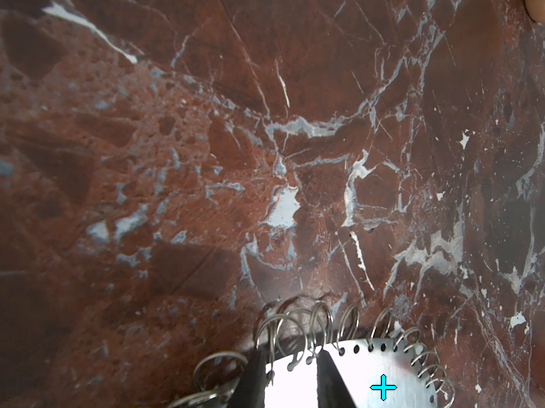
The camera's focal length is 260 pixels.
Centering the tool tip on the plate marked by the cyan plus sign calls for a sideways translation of 0.053 m to the right.
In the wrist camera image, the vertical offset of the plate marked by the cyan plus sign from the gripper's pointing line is 0.057 m down.
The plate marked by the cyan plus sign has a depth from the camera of 0.145 m.
